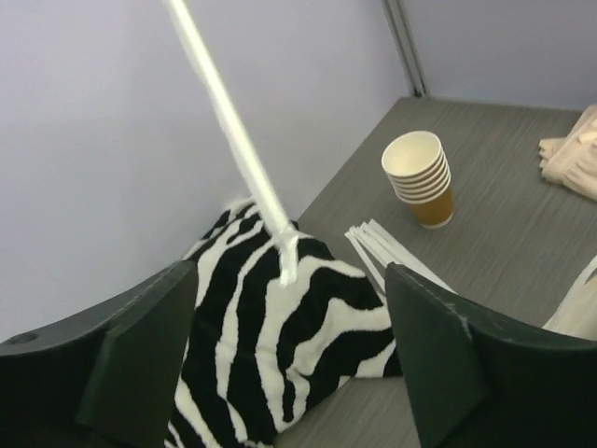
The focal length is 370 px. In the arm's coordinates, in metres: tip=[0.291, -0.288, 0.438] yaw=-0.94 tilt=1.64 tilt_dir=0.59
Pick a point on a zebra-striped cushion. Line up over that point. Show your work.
Zebra-striped cushion: pixel (272, 349)
Spot straight below the gripper: below the image
Gap right in the image: about -0.187 m
Gap up in the image: about 0.132 m
Image right, in the arm's axes = (cos(yaw), sin(yaw)) = (cos(-0.94), sin(-0.94)) = (0.590, -0.808)
Image up, in the arm's axes = (-sin(yaw), cos(yaw)) = (0.808, 0.590)
Move = gap right * image right + gap up * image up = -0.187 * (0.590, -0.808) + 0.132 * (0.808, 0.590) = (-0.004, 0.229) m
Goal = tip + move = (0.291, -0.288) + (-0.004, 0.229) = (0.287, -0.059) m
Length of the move = sqrt((-0.004)^2 + 0.229^2) = 0.229 m
Lined up before the move (within 0.02 m)? 0.229 >= 0.02, so no
